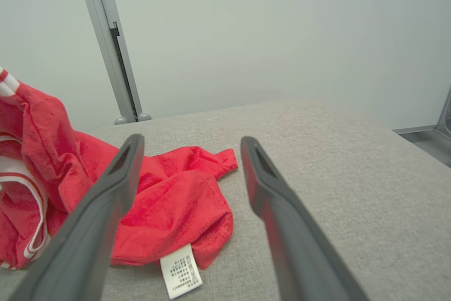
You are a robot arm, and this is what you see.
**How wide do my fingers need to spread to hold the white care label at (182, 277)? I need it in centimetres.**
2.5

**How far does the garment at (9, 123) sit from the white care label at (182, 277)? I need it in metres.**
0.170

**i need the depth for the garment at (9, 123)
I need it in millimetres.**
180

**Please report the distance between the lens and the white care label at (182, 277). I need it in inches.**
7.0

